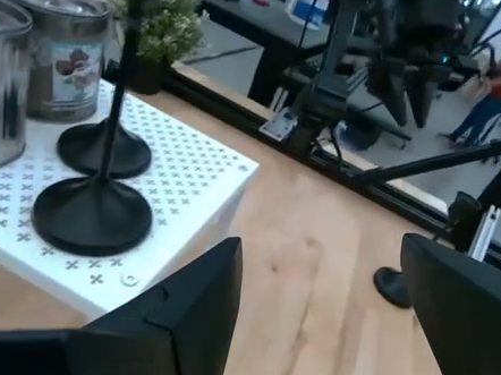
With respect to the gripper tips, the lateral displacement of the black bases at pixel (90,213) is 12.5 cm to the left.
Measured along the approach axis, the fingertips are short of the black bases at pixel (90,213) by 9.8 cm.
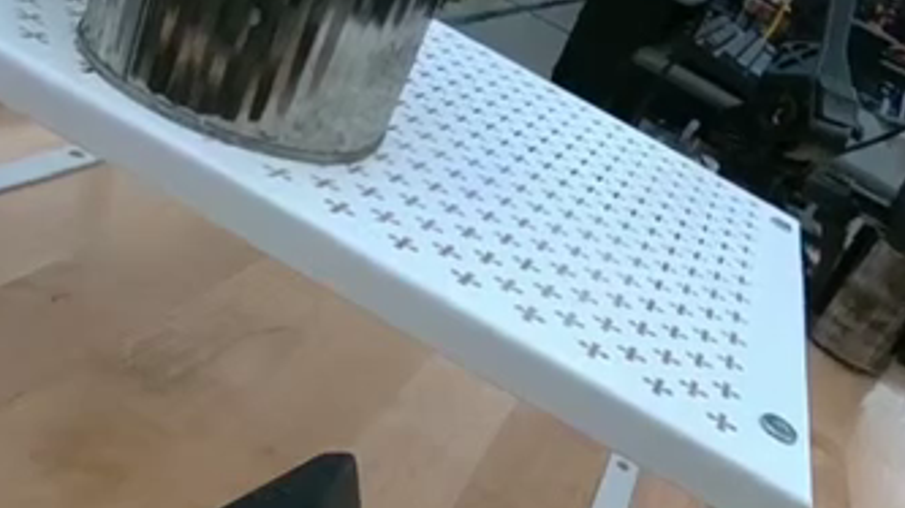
With respect to the gripper tips, the lateral displacement of the white perforated board at pixel (580,210) is 0.5 cm to the left.
Measured along the approach axis, the fingertips are short of the white perforated board at pixel (580,210) by 16.3 cm.
